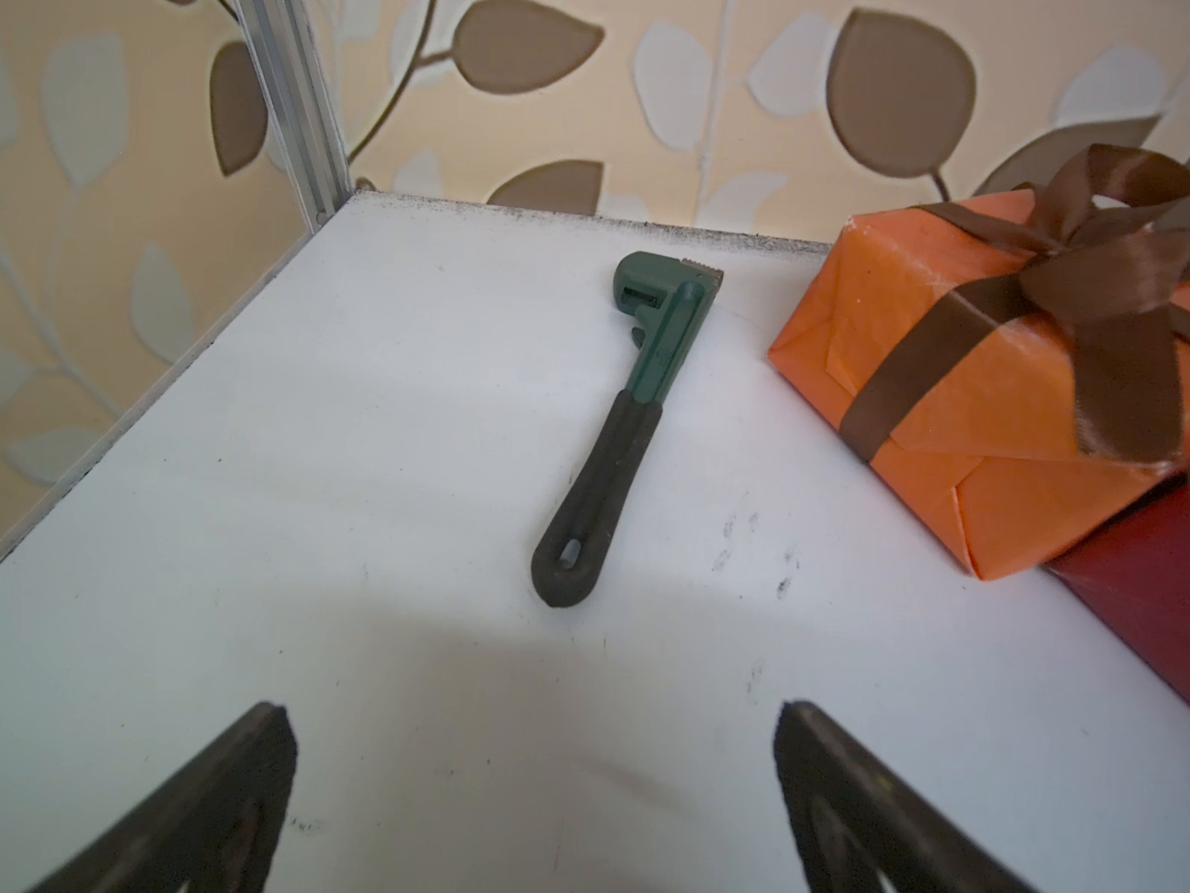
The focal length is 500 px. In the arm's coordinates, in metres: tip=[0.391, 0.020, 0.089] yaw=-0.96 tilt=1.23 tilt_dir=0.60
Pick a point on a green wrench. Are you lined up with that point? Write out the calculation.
Green wrench: at (626, 418)
Going straight down, the gripper lands at: (526, 811)
Offset right in the image ≈ 0.046 m
Offset up in the image ≈ 0.144 m
Image right, in the arm's axes = (cos(yaw), sin(yaw)) = (cos(-0.96), sin(-0.96)) = (0.574, -0.819)
Image up, in the arm's axes = (-sin(yaw), cos(yaw)) = (0.819, 0.574)
Move = offset right * image right + offset up * image up = 0.046 * (0.574, -0.819) + 0.144 * (0.819, 0.574) = (0.144, 0.045) m
New position = tip + move = (0.391, 0.020) + (0.144, 0.045) = (0.535, 0.065) m
Distance to move = sqrt(0.144^2 + 0.045^2) = 0.151 m
Lined up (within 0.02 m)? 0.151 >= 0.02, so no
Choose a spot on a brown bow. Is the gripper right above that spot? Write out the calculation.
Brown bow: at (1097, 271)
Going straight down, the gripper lands at: (526, 811)
Offset right in the image ≈ 0.167 m
Offset up in the image ≈ 0.109 m
Image right, in the arm's axes = (cos(yaw), sin(yaw)) = (cos(-0.96), sin(-0.96)) = (0.574, -0.819)
Image up, in the arm's axes = (-sin(yaw), cos(yaw)) = (0.819, 0.574)
Move = offset right * image right + offset up * image up = 0.167 * (0.574, -0.819) + 0.109 * (0.819, 0.574) = (0.185, -0.074) m
New position = tip + move = (0.391, 0.020) + (0.185, -0.074) = (0.576, -0.054) m
Distance to move = sqrt(0.185^2 + (-0.074)^2) = 0.199 m
Lined up (within 0.02 m)? 0.199 >= 0.02, so no
